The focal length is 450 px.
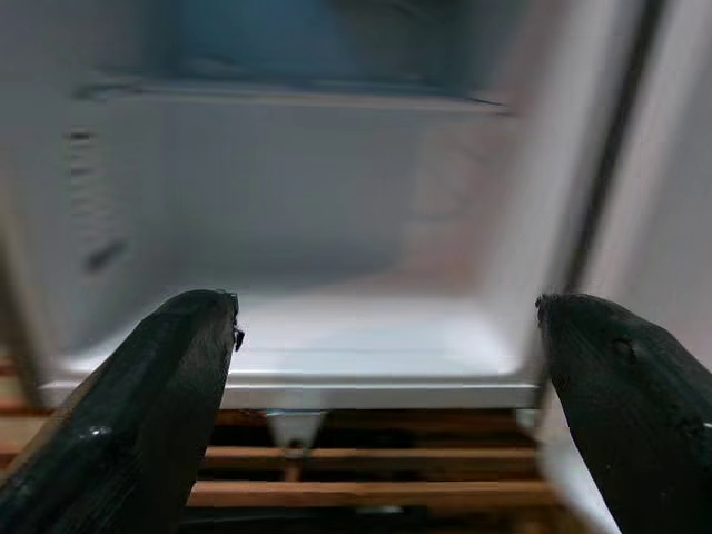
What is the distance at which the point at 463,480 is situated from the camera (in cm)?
31.7

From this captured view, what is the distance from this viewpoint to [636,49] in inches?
9.35

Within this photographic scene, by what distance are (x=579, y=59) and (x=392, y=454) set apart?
287 millimetres

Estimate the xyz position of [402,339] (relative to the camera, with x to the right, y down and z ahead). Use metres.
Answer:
(0.040, 0.067, 0.392)

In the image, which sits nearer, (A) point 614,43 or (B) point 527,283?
(A) point 614,43

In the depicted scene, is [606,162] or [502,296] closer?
[606,162]

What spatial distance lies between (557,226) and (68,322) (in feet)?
1.150

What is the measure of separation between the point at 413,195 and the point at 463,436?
246 millimetres

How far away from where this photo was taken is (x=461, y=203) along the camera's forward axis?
476 millimetres

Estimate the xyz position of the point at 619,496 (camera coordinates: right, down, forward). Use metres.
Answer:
(0.043, 0.038, 0.073)

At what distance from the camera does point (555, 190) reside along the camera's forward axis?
0.971 feet

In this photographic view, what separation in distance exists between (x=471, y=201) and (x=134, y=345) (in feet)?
1.393

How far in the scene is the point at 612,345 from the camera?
0.074 meters

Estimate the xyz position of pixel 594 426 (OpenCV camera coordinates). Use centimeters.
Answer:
(4.2, 2.9, 7.9)

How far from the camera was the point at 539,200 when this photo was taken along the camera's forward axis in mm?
318

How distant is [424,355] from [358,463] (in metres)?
0.099

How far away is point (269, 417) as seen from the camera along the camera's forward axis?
1.111 ft

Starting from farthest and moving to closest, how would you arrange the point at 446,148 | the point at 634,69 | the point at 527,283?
the point at 446,148 → the point at 527,283 → the point at 634,69

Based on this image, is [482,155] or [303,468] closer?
[303,468]

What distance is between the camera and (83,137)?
0.334m

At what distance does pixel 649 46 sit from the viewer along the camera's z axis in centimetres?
23.0

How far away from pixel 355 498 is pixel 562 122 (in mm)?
279

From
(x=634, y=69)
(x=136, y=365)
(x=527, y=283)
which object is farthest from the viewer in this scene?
(x=527, y=283)
